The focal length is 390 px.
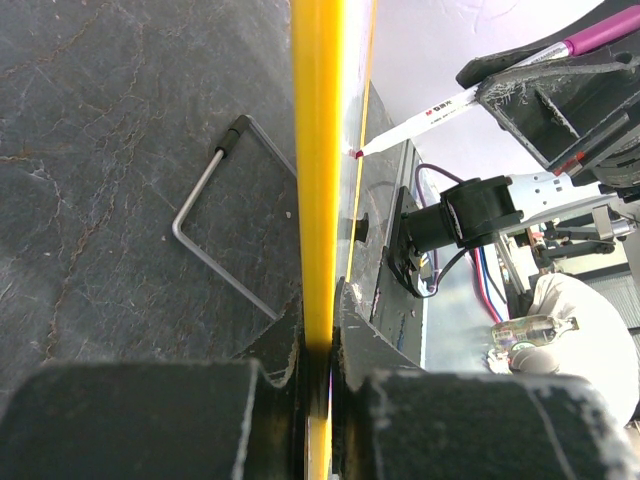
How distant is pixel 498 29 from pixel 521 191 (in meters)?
0.352

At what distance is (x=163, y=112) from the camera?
25.9 centimetres

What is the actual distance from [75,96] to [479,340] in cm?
76.5

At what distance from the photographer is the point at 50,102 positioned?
0.196 metres

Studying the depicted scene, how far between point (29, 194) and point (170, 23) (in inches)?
7.32

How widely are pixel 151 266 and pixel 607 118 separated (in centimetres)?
27.3

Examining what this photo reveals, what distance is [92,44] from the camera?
229 millimetres

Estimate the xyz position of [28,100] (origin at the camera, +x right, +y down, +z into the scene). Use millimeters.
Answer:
(-144, -68, 188)

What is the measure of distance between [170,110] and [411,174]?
1.799 feet

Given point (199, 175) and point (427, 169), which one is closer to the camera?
point (199, 175)

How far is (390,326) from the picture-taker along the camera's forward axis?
1.485 feet

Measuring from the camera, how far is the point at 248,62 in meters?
0.370

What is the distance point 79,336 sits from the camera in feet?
0.575

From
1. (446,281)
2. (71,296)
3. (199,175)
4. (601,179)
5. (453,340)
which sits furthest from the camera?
(446,281)

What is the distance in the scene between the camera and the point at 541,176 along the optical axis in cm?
49.2

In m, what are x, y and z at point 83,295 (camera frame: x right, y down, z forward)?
(-0.114, 0.026, 0.182)

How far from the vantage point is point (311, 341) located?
90 mm

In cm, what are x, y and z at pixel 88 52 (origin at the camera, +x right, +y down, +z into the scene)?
(-13.8, -10.9, 22.4)

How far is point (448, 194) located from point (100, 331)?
1.419 feet

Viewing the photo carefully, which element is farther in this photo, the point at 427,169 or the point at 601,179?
the point at 427,169

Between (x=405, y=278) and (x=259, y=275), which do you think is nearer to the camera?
(x=259, y=275)

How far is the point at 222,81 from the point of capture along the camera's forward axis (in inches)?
12.84

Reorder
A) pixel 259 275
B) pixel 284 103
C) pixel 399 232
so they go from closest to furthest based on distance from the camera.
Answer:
pixel 259 275
pixel 284 103
pixel 399 232
